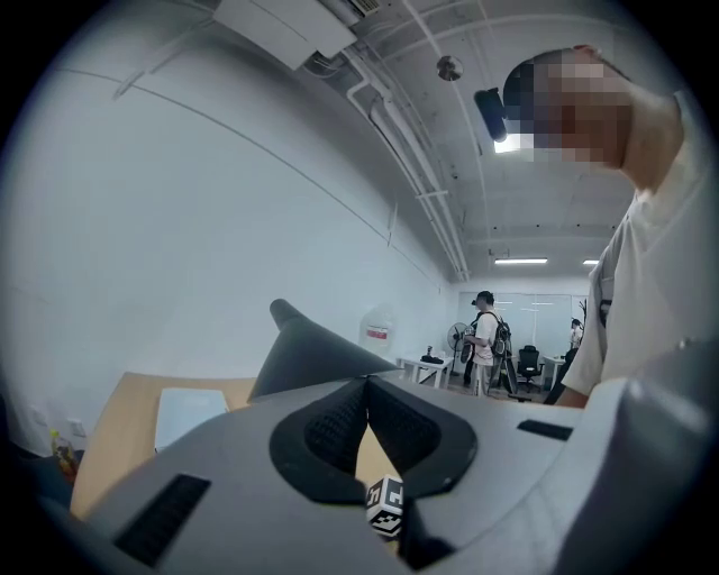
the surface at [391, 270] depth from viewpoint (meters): 2.02
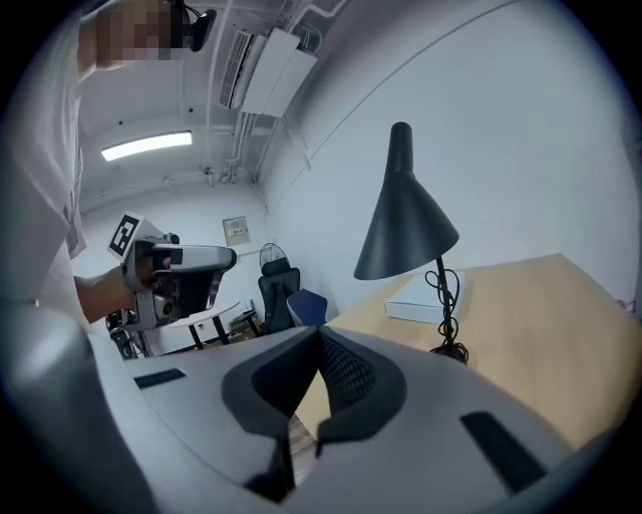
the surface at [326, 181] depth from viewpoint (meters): 1.44
